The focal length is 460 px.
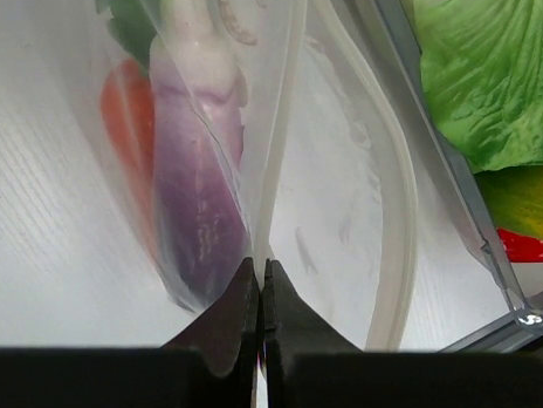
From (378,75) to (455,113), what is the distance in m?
0.081

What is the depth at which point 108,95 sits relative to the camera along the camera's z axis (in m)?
0.245

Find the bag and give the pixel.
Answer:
(246, 56)

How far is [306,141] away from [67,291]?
18.0cm

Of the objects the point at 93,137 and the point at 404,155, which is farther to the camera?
the point at 404,155

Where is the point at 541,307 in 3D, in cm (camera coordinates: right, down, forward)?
(18.8, 7.2, 31.4)

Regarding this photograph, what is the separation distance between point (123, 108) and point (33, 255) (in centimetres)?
10.5

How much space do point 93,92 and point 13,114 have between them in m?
0.043

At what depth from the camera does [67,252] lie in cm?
27.6

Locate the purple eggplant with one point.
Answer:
[197,174]

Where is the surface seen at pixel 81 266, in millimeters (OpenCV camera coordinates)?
(-118, 39, 281)

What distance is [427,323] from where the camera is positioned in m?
0.394

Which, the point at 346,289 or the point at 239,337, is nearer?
the point at 239,337

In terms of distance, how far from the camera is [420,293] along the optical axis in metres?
0.380

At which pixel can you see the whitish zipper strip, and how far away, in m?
(400,219), 0.334 m

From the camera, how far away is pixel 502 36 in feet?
0.671

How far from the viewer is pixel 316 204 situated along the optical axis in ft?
1.051

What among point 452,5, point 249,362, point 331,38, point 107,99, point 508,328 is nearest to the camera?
point 249,362

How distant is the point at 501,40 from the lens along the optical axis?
0.672 ft

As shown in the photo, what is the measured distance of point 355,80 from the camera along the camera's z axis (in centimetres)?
28.9
